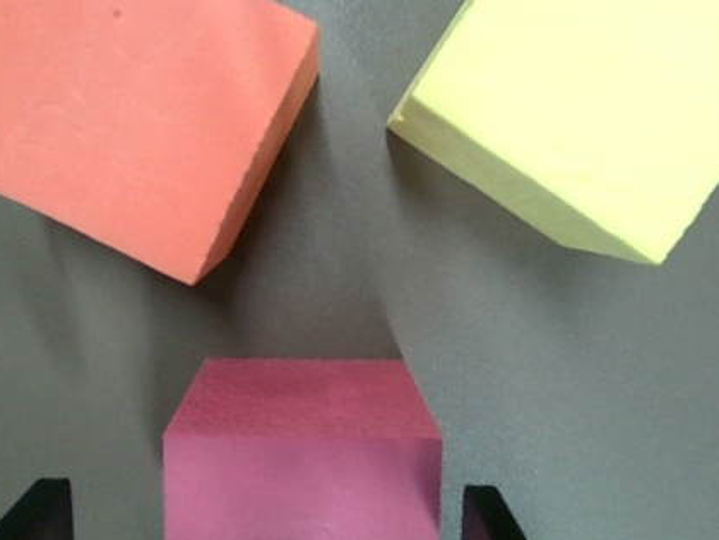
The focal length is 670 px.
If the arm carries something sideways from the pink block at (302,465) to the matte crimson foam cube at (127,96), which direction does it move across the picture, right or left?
Left.
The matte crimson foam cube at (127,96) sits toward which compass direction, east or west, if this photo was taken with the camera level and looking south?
East.
